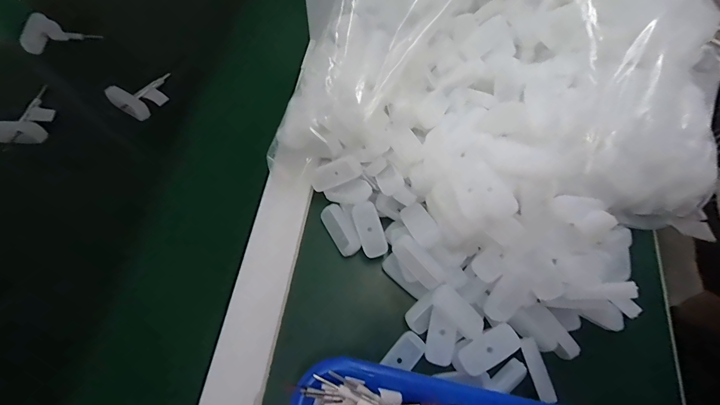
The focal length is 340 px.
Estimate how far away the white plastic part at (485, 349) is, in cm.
23.5
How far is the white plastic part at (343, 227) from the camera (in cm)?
26.9
